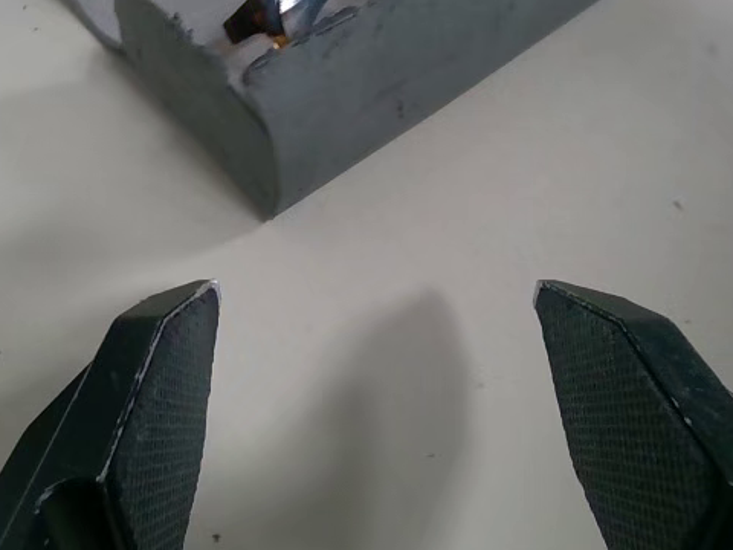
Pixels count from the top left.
The image puts pixel [472, 242] at a depth of 13.7 cm.
The image puts pixel [570, 358] at a depth of 9.7 cm.
The image puts pixel [649, 347] at a depth of 7.6 cm.
The image puts pixel [60, 32] at a depth of 14.5 cm.
The image puts pixel [428, 384] at a depth of 12.0 cm.
The image puts pixel [89, 237] at a depth of 12.2 cm.
The estimated distance from pixel [649, 347] to pixel [570, 358] is 2.2 cm.
